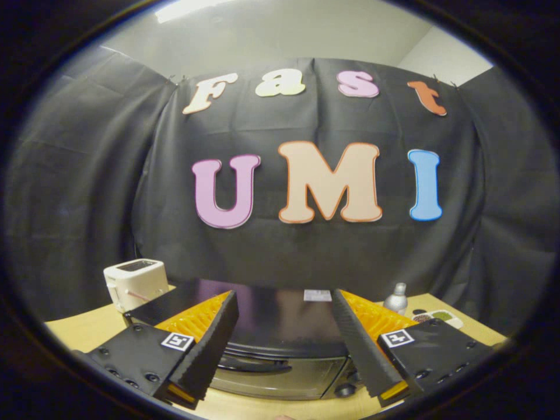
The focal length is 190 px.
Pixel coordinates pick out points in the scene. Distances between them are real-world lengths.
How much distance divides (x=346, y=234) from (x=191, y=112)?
926mm

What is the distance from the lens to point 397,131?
563mm

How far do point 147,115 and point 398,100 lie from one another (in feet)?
3.960

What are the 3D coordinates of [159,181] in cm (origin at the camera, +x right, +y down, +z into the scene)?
(-53.5, -14.9, 72.0)

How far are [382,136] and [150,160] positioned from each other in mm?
995

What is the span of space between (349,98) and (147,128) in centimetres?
96.2

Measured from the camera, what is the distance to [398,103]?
1.857 feet

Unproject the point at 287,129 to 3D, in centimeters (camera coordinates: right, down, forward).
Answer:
(2.3, -33.4, 63.2)

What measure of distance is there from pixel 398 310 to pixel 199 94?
125.8cm

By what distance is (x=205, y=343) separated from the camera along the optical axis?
0.213 feet

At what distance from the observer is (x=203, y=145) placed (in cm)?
70.1

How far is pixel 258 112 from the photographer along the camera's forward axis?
0.671 metres

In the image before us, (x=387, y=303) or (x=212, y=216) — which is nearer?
(x=387, y=303)

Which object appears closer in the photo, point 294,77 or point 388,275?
point 388,275

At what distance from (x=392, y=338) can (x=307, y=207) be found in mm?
544

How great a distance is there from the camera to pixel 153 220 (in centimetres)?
71.1

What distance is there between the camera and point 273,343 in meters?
0.156

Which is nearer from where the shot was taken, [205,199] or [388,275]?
[388,275]

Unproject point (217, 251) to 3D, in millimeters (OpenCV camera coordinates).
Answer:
(-230, 172, 655)

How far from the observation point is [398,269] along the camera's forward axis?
0.547 meters

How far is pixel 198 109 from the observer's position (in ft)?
2.436
